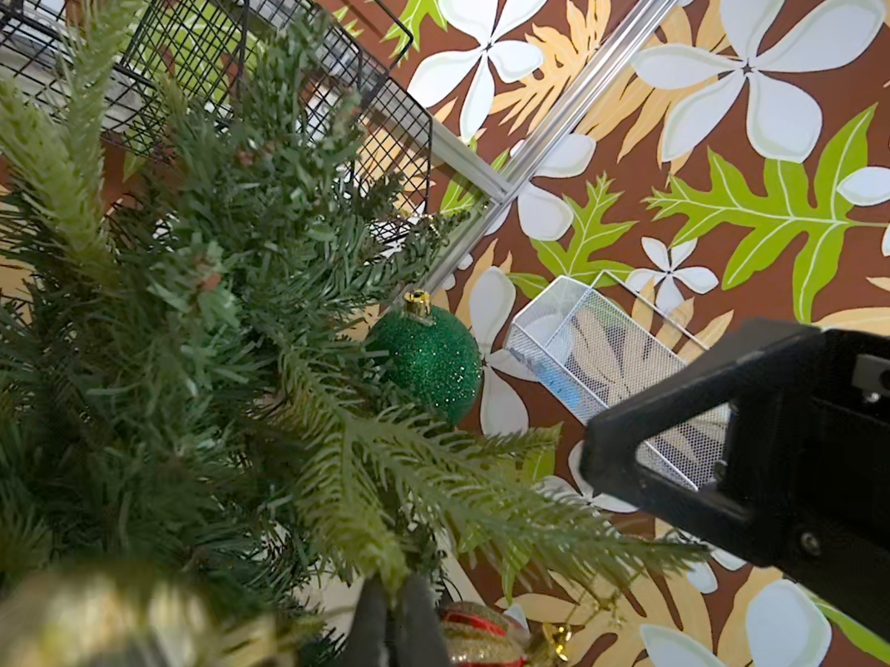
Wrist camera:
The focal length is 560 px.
Ignoring sideways offset, the green glitter ornament located at <425, 346> is ahead of the fingertips along the gripper's pointing direction by 0.142 m.
